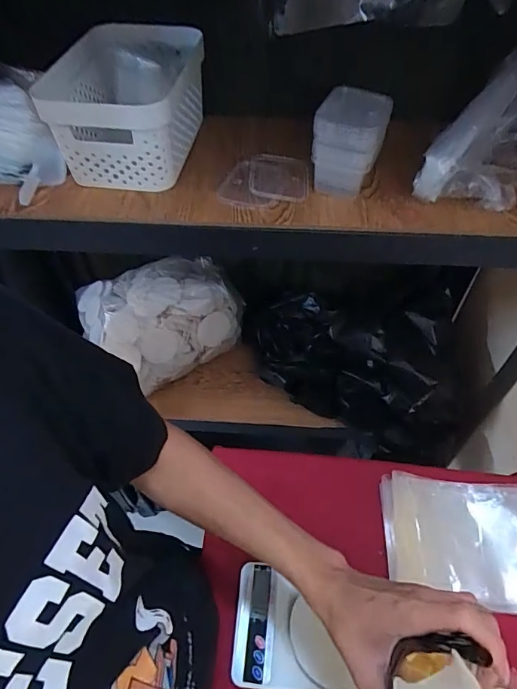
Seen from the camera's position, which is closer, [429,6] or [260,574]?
[429,6]

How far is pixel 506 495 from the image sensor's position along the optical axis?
62.1 cm

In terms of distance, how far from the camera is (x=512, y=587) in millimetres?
557

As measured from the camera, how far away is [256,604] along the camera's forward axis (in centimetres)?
54.2

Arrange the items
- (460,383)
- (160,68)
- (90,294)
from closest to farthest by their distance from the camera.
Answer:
1. (160,68)
2. (460,383)
3. (90,294)

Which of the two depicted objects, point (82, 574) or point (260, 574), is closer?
point (82, 574)

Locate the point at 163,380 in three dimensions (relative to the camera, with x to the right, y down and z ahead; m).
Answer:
(-0.207, 0.078, 0.952)

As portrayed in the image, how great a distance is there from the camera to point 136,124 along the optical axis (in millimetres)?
528

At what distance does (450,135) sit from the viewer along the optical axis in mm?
518

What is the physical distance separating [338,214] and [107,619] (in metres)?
0.50

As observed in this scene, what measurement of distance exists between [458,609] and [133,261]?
0.86 metres

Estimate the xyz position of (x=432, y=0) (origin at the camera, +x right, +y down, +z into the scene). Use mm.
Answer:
(144, -285, 362)

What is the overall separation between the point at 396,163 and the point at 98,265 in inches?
26.21

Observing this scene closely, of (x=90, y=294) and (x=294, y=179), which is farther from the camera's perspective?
(x=90, y=294)

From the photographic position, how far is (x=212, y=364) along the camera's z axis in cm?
104.1

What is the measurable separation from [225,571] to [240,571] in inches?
0.75

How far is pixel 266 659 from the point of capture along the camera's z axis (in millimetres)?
507

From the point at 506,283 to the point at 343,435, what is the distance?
1.452ft

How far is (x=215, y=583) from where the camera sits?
56.6 centimetres

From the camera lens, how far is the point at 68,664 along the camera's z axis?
292mm

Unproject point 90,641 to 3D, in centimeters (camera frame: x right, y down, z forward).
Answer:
(-11.9, 21.0, 31.0)

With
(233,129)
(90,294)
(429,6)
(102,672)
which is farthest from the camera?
(90,294)

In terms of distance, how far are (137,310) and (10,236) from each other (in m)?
0.31
